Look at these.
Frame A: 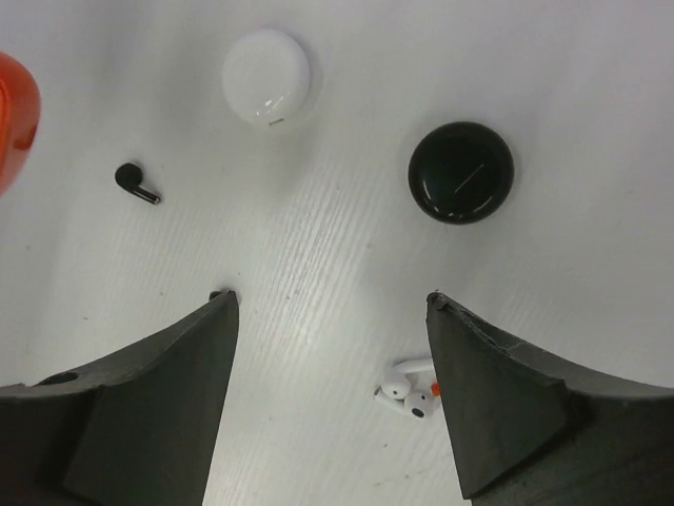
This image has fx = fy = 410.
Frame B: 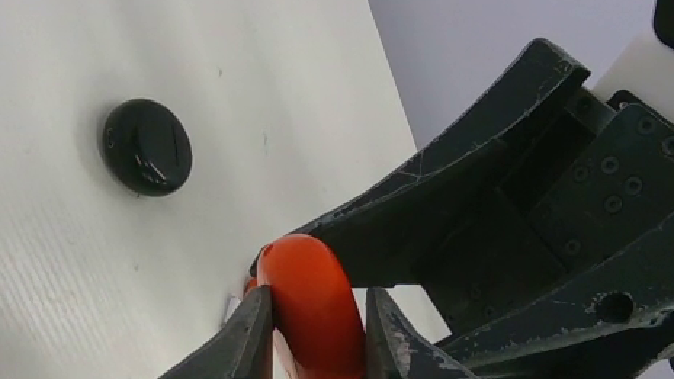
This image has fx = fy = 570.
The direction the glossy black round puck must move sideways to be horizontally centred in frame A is left.
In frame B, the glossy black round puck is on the left.
